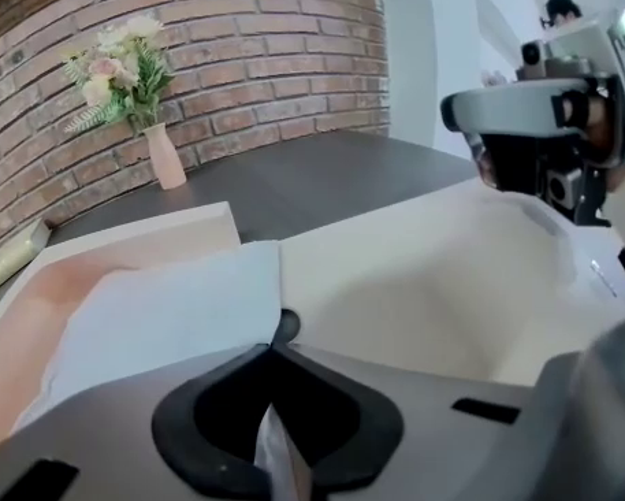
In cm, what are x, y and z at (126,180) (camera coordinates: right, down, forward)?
(-45.2, -18.1, 36.8)

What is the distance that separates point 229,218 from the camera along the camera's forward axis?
16.5 cm

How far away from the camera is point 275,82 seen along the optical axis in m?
0.46

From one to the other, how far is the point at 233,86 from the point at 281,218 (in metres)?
0.44

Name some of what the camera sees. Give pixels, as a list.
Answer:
- flat pale book (7, 262)

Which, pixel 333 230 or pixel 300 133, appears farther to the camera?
pixel 300 133

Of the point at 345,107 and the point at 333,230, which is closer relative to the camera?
the point at 333,230

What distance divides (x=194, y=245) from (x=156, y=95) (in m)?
0.33

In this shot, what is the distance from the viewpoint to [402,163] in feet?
1.22

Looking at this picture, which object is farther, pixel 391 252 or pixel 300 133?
pixel 300 133

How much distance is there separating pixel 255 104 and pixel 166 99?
0.23 meters

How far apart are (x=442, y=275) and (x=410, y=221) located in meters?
0.06

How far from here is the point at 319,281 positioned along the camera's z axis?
15.3 cm

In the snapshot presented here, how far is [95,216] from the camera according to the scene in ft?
0.98

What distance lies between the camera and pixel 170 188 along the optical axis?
35.8 centimetres

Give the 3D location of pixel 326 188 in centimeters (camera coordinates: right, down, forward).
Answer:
(2.1, -9.1, 29.8)

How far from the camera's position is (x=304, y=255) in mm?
173

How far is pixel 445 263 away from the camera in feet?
0.49
